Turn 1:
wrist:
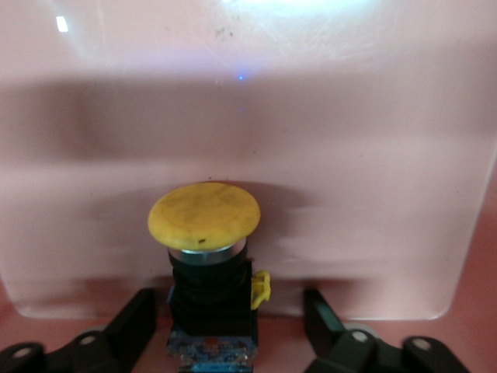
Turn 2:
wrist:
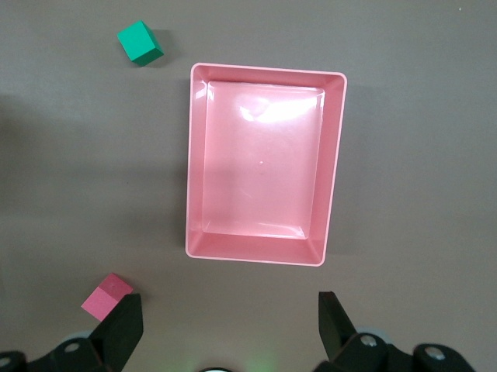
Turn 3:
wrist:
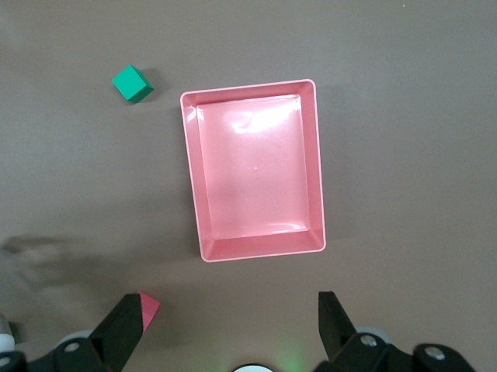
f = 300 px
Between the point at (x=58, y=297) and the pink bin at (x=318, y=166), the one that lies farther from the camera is the point at (x=58, y=297).
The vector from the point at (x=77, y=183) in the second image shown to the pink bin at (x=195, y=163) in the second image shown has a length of 26.0 cm.
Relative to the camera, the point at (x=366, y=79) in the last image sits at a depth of 61.6 cm.
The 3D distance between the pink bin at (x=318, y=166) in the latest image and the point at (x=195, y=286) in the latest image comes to 39.4 cm.
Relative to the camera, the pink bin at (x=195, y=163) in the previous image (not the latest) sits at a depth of 53.8 cm.
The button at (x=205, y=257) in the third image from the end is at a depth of 10.5 cm.
